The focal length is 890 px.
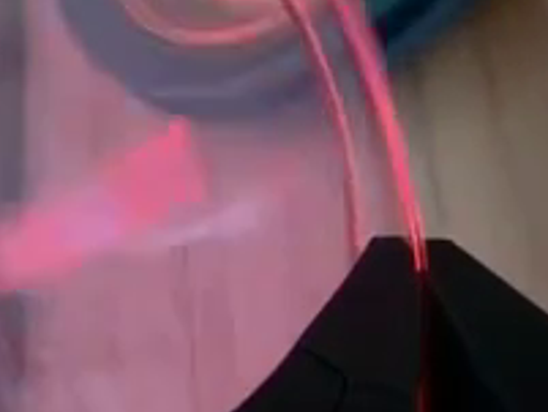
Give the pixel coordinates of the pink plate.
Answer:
(154, 102)

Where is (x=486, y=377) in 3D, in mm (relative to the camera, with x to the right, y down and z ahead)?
(17, 14, 71)

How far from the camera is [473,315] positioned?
82mm

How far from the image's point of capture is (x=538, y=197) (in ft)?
0.795

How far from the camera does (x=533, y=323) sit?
0.260 feet

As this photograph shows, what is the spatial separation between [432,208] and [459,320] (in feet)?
0.620

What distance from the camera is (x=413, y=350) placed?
2.95 inches

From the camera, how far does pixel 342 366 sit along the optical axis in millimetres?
72

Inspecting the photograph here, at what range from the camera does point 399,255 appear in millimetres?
99

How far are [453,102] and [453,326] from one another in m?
0.197

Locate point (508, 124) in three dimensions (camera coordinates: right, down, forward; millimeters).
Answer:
(69, -24, 253)

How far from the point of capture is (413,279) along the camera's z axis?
91mm

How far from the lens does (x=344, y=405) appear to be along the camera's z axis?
0.066 m
